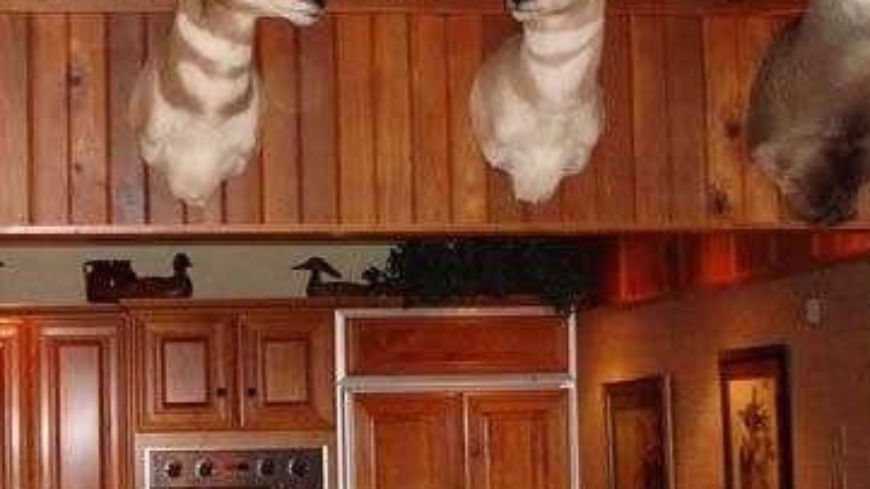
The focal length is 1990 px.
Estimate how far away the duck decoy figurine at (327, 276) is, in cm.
798.8
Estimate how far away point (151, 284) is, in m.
7.797
